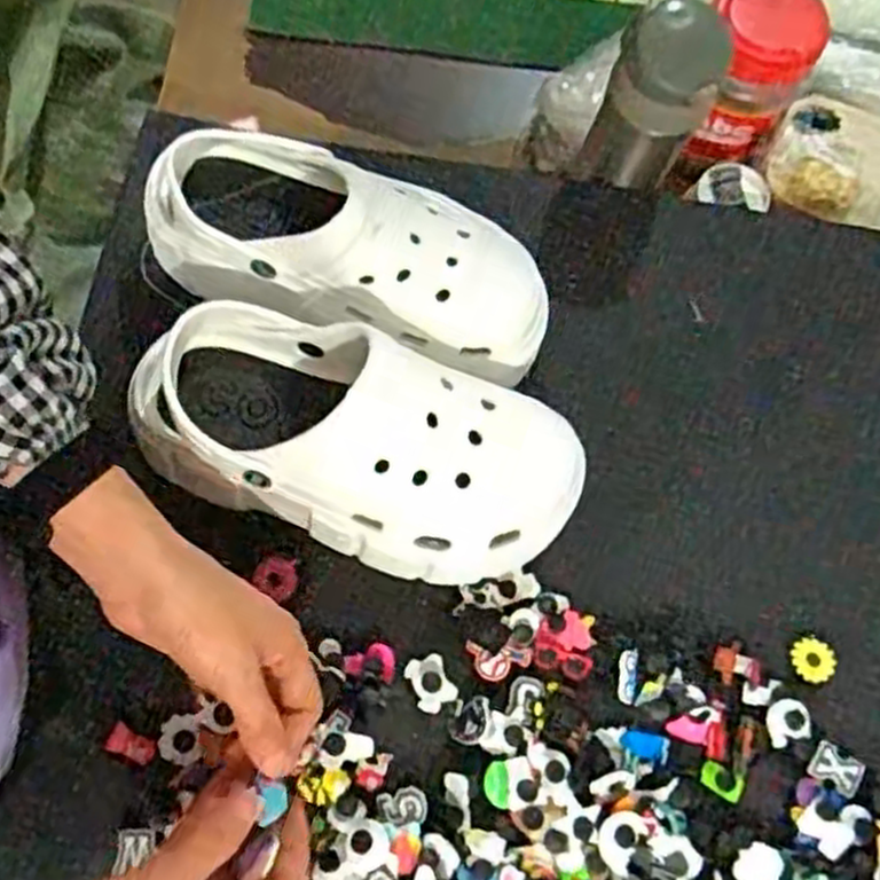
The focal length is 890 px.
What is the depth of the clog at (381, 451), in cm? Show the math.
Opposite edges: (144, 353), (567, 524)
Physical size ≈ 25.3 cm
Size in pixels = √((567 − 144)² + (524 − 353)²) = 456 px
Distance = focal length × physical size ÷ size in pixels = 890 × 25.3 ÷ 456 = 49.4 cm
